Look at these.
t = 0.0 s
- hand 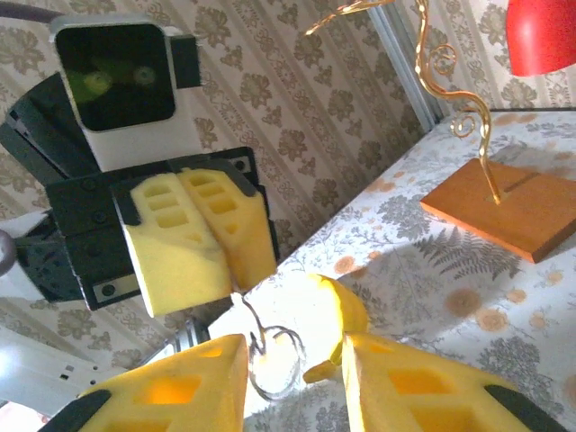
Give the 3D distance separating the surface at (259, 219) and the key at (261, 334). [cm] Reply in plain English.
The distance is about 48.7 centimetres.
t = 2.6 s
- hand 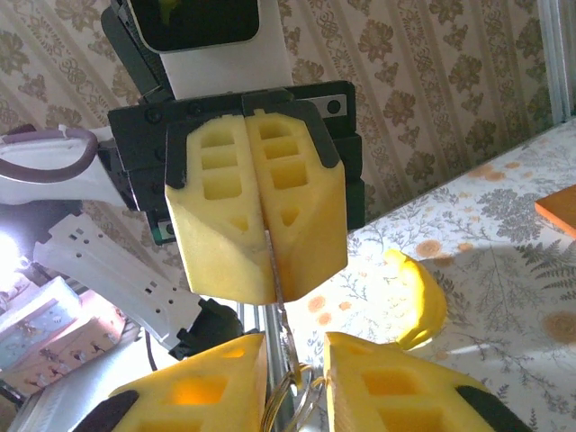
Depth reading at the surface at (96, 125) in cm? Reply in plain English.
It's 63.1 centimetres away.
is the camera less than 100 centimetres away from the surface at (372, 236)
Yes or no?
Yes
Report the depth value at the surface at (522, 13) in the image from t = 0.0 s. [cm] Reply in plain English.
The camera is 36.4 centimetres from the surface at (522, 13) in the image from t = 0.0 s.
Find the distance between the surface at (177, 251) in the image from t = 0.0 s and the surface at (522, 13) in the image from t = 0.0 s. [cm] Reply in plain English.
Looks like 43.7 centimetres.
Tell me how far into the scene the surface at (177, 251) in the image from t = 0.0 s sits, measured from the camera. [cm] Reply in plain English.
Around 11.0 centimetres.
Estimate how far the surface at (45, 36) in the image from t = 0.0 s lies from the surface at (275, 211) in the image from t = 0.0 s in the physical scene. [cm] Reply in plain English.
Somewhere around 50.7 centimetres.
